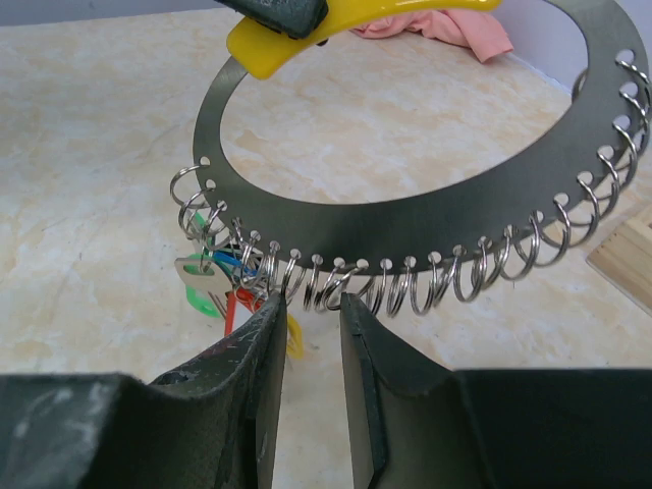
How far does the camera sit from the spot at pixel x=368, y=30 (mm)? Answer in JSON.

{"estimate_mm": 586}

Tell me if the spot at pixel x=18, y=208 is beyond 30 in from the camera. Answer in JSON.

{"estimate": false}

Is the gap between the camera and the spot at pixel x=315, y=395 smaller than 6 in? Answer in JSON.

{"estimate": false}

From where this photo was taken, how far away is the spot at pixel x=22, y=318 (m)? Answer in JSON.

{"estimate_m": 0.255}

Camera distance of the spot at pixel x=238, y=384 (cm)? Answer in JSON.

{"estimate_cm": 6.8}

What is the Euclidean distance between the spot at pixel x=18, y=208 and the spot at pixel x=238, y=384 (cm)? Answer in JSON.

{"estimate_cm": 33.8}

